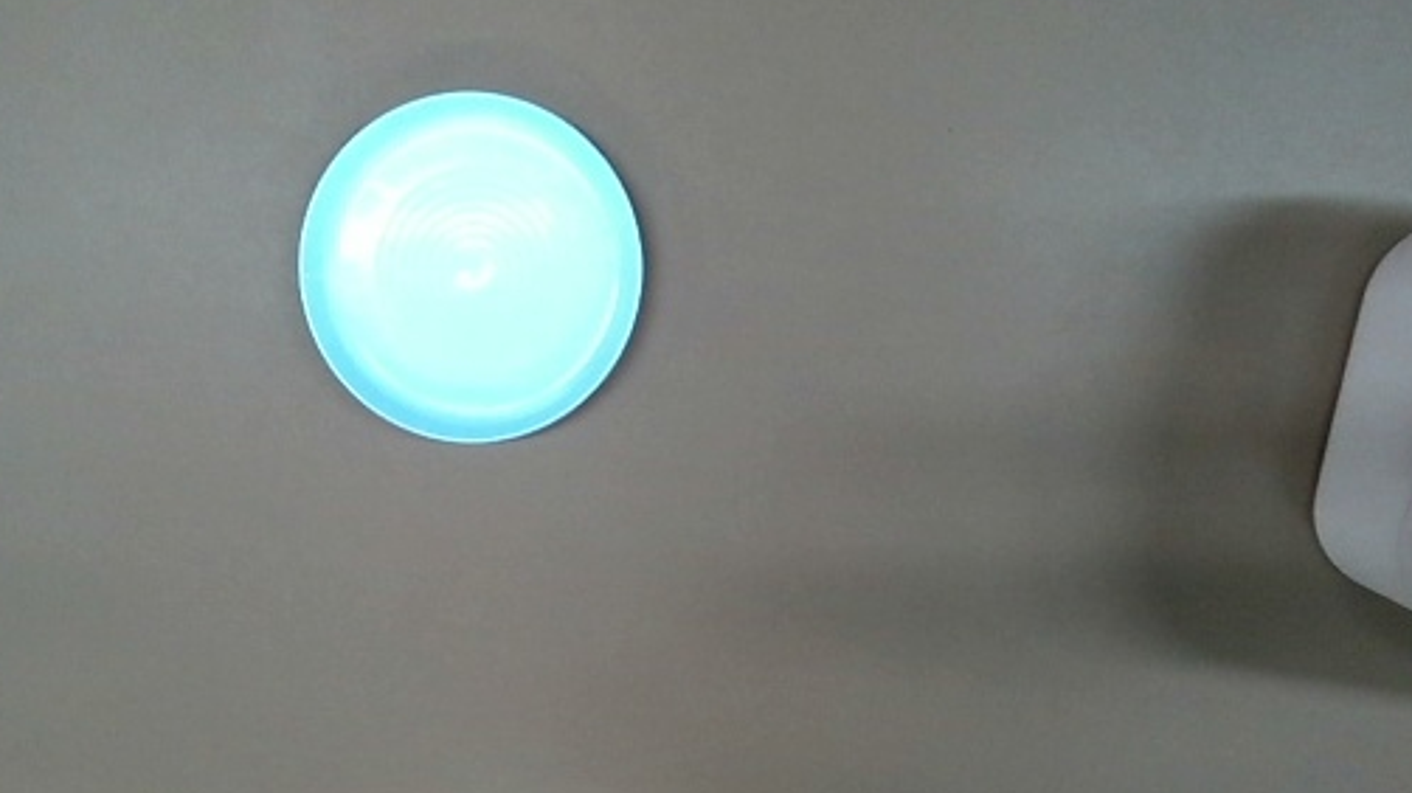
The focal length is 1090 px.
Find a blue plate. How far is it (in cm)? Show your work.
Position in the image: (471, 265)
Edge pixels: (469, 91), (469, 442)
Size in the image = 442 − 91 = 351 px
True size ≈ 18.7 cm
Depth = focal length × true size ÷ size in the image = 1090 × 18.7 ÷ 351 = 58.1 cm
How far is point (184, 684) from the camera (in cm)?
64.5
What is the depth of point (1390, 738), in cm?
60.9
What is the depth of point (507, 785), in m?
0.64
